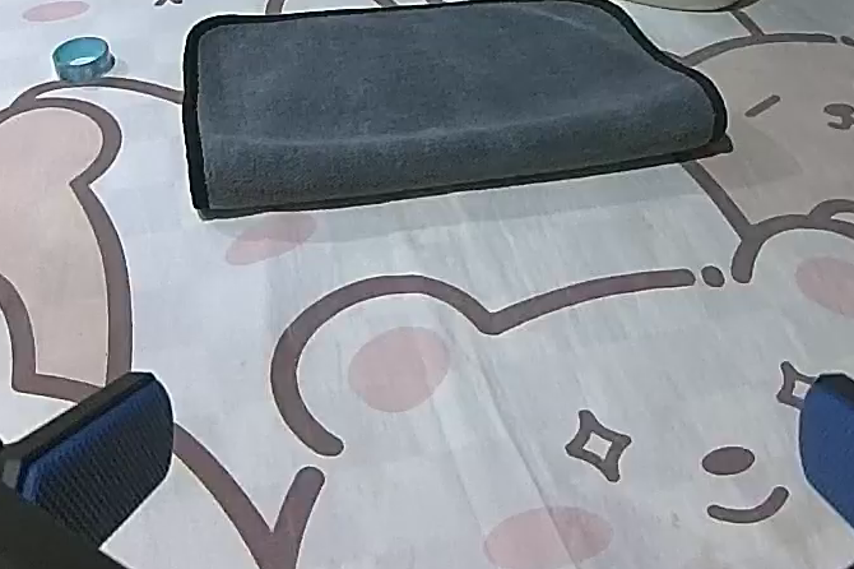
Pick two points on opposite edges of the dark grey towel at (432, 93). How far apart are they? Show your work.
Physical span ≈ 30.3 cm
Edge pixels: (182, 123), (683, 64)
Span in pixels = sqrt((683 - 182)^2 + (123 - 64)^2) = 504 px
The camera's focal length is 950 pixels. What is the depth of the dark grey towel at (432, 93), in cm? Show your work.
Depth = focal length * physical span / span in pixels = 950 * 30.3 / 504 = 57.1 cm
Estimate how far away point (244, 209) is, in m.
0.483
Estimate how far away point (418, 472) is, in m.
0.369
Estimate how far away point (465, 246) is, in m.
0.478
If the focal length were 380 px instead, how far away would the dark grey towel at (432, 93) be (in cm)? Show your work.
Depth = focal length * physical span / span in pixels = 380 * 30.3 / 504 = 22.8 cm
